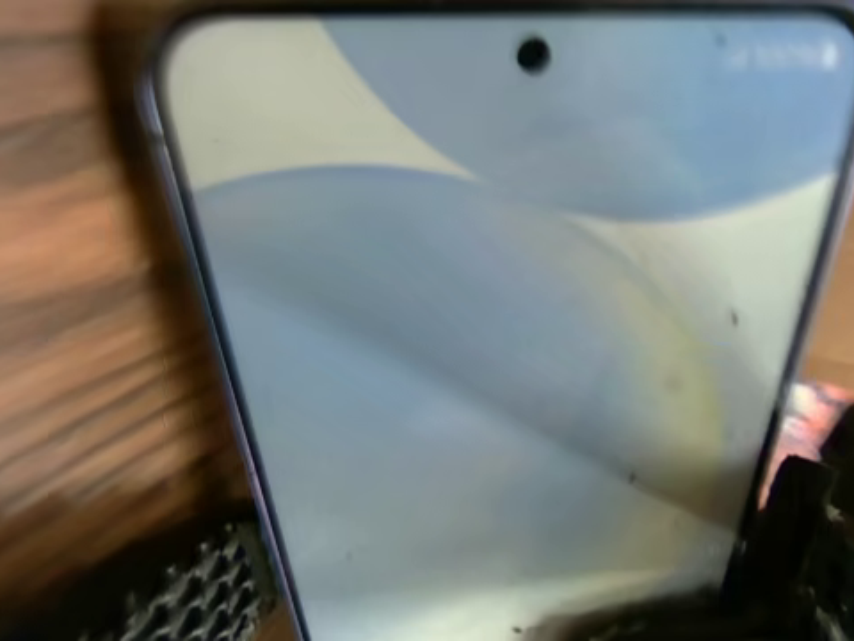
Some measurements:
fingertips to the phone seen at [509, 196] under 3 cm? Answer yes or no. No
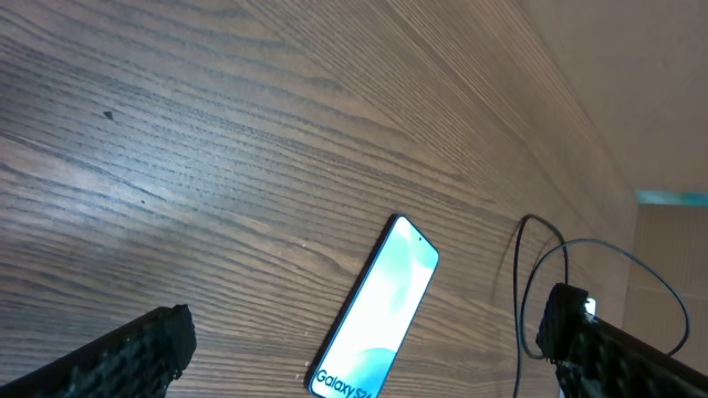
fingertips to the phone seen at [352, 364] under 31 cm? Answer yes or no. Yes
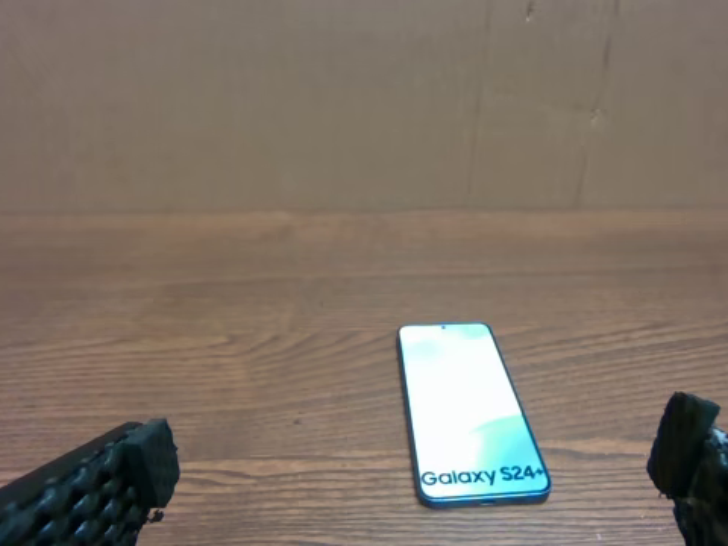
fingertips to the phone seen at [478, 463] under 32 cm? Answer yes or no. Yes
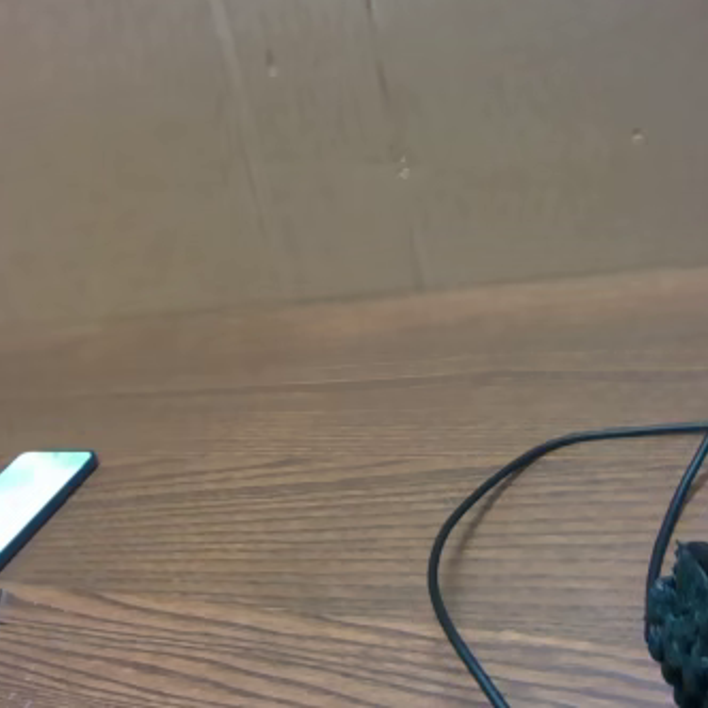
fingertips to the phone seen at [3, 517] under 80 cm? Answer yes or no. Yes
